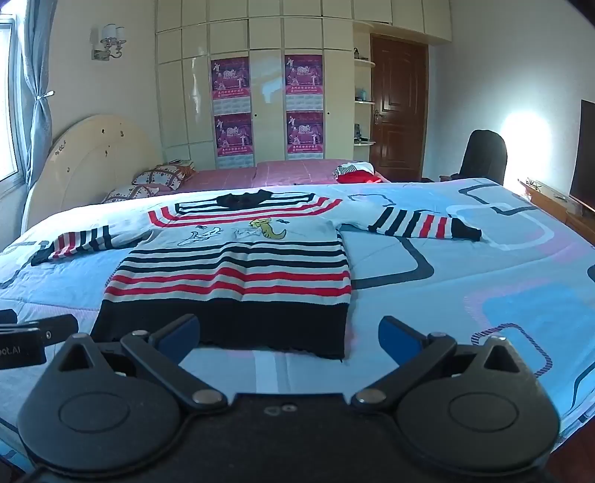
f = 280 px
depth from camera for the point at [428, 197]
739 mm

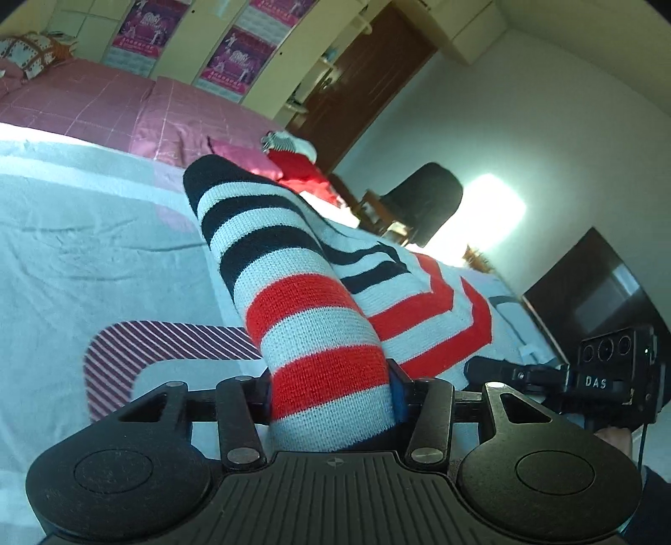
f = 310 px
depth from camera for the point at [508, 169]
2182 mm

